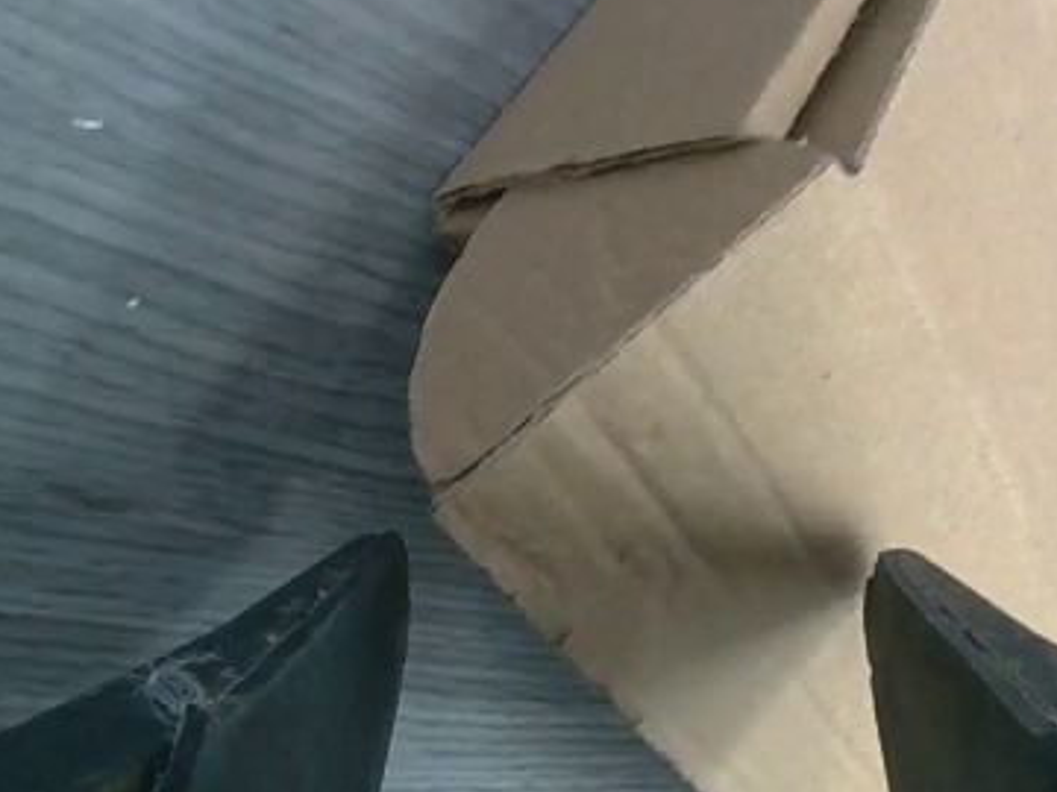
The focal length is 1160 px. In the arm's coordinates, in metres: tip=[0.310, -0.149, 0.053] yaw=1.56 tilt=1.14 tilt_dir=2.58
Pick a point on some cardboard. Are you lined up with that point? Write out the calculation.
Cardboard: pixel (873, 224)
Where the gripper would land if lowered straight down: (627, 558)
Gap right in the picture ≈ 0.012 m
Gap up in the picture ≈ 0.041 m
Picture right, in the arm's axes = (cos(yaw), sin(yaw)) = (cos(1.56), sin(1.56)) = (0.011, 1.000)
Picture up, in the arm's axes = (-sin(yaw), cos(yaw)) = (-1.000, 0.011)
Move = gap right × picture right + gap up × picture up = 0.012 × (0.011, 1.000) + 0.041 × (-1.000, 0.011) = (-0.041, 0.012) m
Goal = tip + move = (0.310, -0.149) + (-0.041, 0.012) = (0.269, -0.137) m
Distance to move = √((-0.041)² + 0.012²) = 0.043 m
Lined up (within 0.02 m)? 0.043 ≥ 0.02, so no
